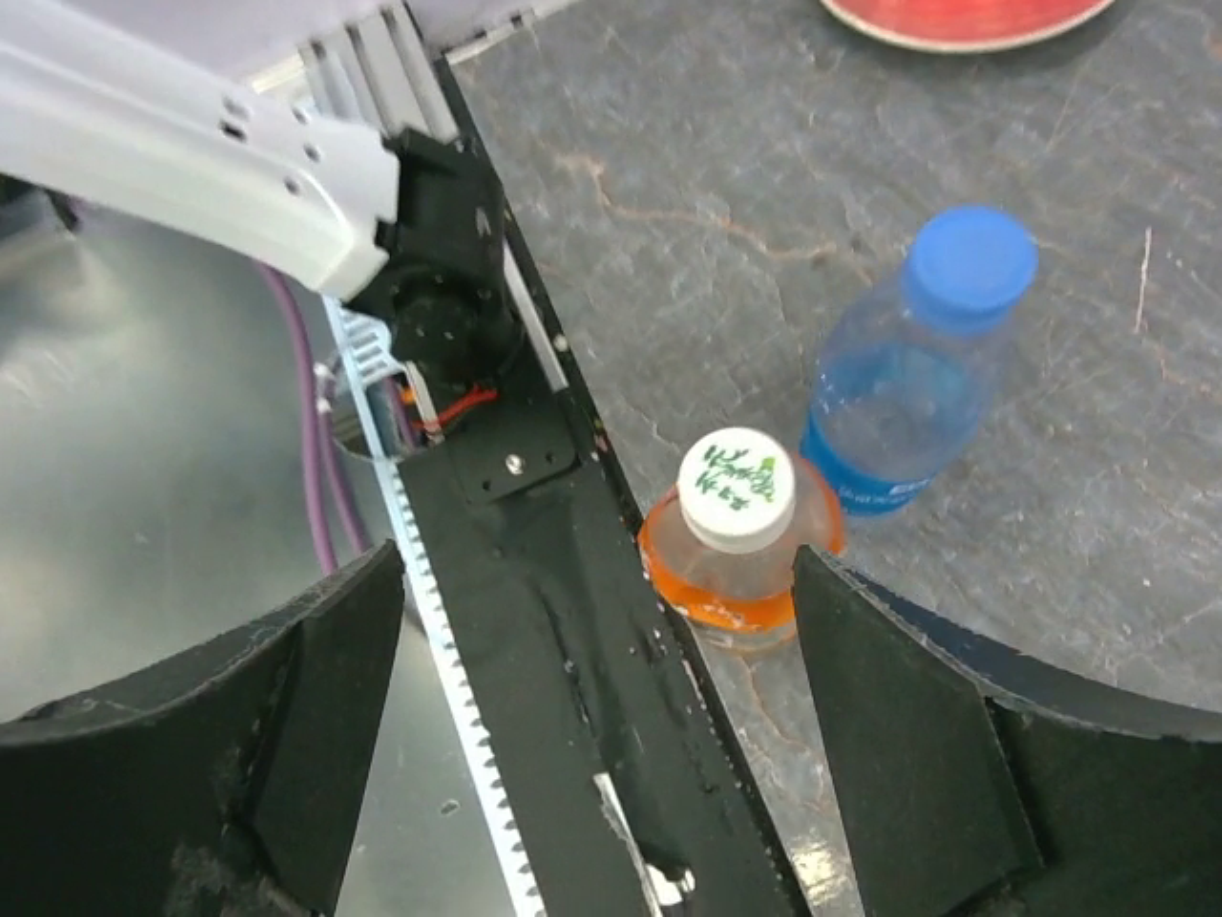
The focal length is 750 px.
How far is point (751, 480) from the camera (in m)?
0.189
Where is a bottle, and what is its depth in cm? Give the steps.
Location: (913, 354)
Endpoints: (840, 321), (992, 397)
Size in pixels = √((992 - 840)² + (397 - 321)²) = 170 px
Physical size ≈ 5.6 cm
Depth = focal length · physical size / size in pixels = 750 · 5.6 / 170 = 24.7 cm
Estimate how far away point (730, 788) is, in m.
0.368
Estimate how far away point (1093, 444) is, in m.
0.392
